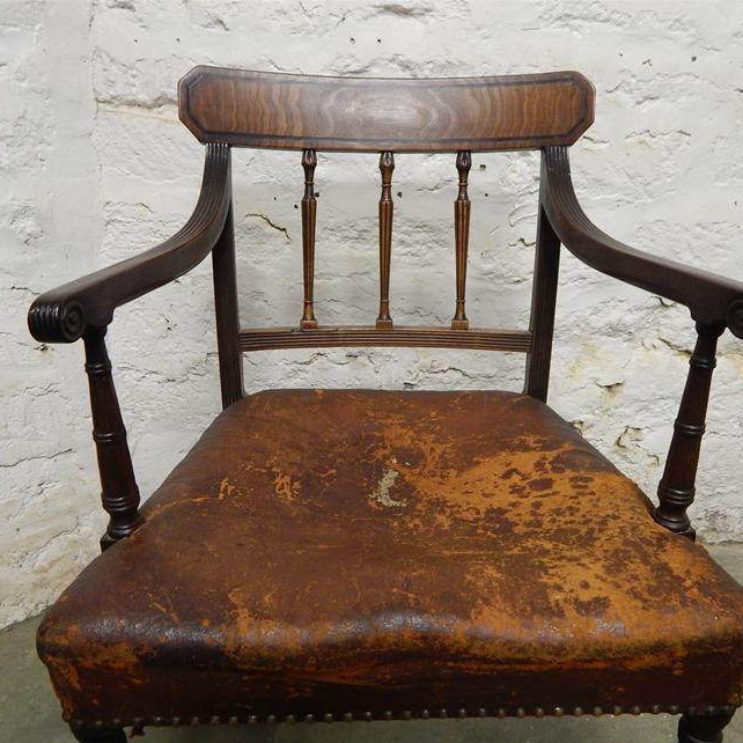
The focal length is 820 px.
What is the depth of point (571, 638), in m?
0.56
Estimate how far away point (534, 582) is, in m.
0.59
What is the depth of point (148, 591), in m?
0.57
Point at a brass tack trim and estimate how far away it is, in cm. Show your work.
Position in the image: (394, 715)
Edge pixels: (70, 720), (741, 701)
Span in the image = √((741 − 70)² + (720 − 701)²) = 671 px
True span ≈ 48.0 cm
Distance = focal length × true span / span in the image = 820 × 48.0 / 671 = 58.7 cm
